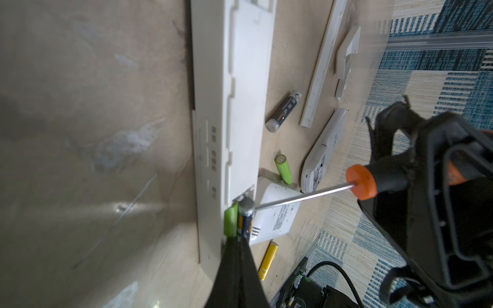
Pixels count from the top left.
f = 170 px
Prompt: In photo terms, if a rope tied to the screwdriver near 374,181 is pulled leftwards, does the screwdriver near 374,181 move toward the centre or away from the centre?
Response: toward the centre

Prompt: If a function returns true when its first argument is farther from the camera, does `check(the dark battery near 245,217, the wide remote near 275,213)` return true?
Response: no

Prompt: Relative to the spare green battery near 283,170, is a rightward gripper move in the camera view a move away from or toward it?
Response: toward

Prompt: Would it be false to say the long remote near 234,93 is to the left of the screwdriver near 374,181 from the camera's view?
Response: no

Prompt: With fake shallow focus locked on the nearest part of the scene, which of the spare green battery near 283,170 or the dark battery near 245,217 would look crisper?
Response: the dark battery

